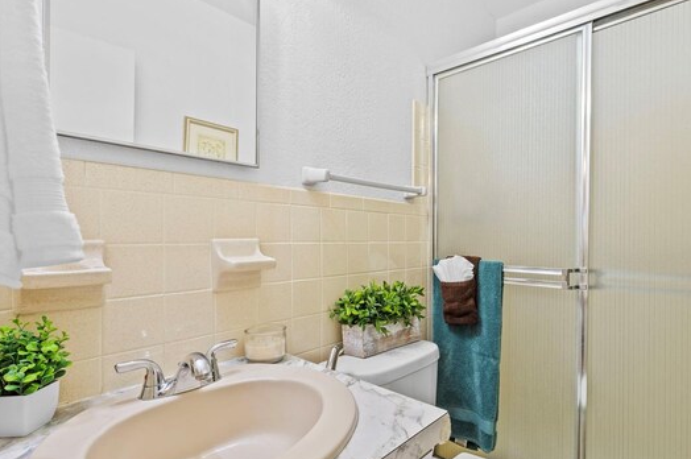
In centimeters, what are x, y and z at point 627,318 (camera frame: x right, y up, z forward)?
(85, -27, 108)

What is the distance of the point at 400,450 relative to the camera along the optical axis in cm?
54

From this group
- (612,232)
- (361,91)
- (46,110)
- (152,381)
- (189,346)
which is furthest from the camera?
(361,91)

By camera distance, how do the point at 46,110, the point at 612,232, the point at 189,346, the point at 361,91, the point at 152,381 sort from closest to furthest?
the point at 46,110
the point at 152,381
the point at 189,346
the point at 612,232
the point at 361,91

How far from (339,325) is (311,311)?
11cm

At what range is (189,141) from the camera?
90 centimetres

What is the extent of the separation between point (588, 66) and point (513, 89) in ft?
0.79

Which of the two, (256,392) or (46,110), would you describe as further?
(256,392)

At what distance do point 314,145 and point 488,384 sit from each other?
0.96 m

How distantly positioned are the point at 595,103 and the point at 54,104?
1.39m

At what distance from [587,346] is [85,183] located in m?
1.40

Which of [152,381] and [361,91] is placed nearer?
[152,381]

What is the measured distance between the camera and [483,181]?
1.40 metres

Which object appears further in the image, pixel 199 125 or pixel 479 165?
pixel 479 165

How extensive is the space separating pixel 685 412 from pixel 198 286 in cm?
135

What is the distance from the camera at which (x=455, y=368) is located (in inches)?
52.1

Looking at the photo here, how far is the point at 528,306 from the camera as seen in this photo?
50.5 inches

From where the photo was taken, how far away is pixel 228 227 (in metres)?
0.95

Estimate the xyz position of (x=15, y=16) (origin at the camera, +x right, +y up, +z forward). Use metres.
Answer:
(-0.32, 0.21, 0.40)

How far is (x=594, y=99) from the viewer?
45.4 inches

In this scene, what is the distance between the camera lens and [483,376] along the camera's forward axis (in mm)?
1230

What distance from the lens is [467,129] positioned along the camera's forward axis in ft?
4.75

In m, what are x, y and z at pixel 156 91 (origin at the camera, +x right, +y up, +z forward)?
(-0.41, 0.30, 0.87)
